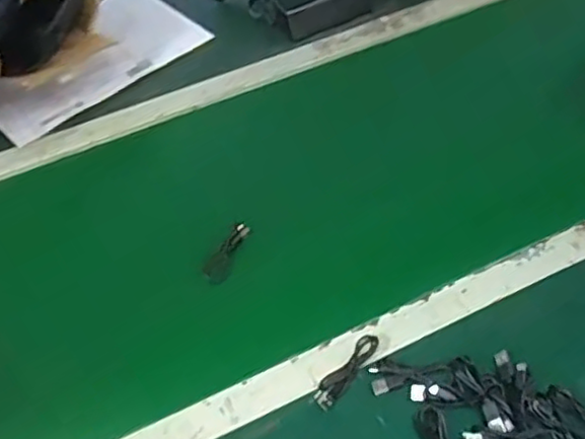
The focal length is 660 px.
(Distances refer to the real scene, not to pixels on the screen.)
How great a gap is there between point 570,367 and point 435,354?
0.384ft

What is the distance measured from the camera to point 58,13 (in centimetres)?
83.1

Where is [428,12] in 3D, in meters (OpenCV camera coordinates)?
(0.194, -0.293, 0.919)

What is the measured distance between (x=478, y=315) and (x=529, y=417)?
11.0 cm

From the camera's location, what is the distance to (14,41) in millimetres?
790

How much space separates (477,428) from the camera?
1.675ft

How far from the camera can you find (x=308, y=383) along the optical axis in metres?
0.581

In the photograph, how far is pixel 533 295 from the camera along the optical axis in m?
0.587

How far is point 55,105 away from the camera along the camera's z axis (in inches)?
35.81

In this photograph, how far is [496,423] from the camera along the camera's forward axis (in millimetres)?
514

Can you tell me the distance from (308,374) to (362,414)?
6.3cm

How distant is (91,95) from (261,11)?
0.261 meters

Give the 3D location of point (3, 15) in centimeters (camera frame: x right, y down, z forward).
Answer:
(-32.2, -23.2, 82.1)

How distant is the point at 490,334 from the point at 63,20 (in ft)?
2.013

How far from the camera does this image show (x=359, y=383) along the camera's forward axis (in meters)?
0.571

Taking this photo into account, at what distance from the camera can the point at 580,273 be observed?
59.0 centimetres

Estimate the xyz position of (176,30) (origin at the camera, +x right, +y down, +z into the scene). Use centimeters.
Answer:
(-15.4, -26.2, 96.1)
